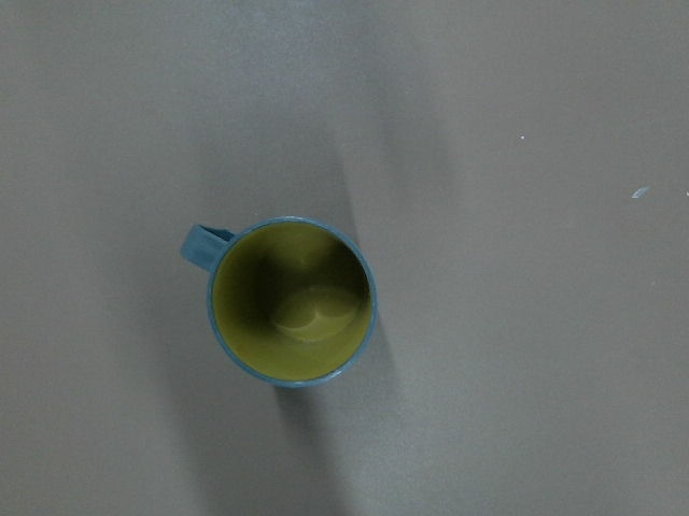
Operator: At what distance from the camera does pixel [355, 133] appear? Roughly is fine. Spell it out.
Robot: thirteen inches
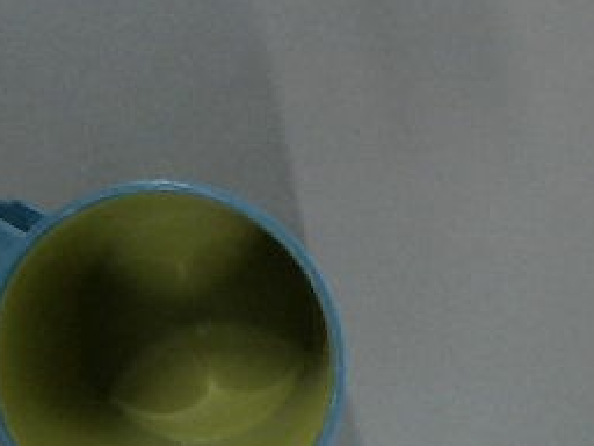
Operator: At what distance from the camera does pixel [251, 300] appear? Roughly is fine. Spell it out.
Robot: thirteen inches
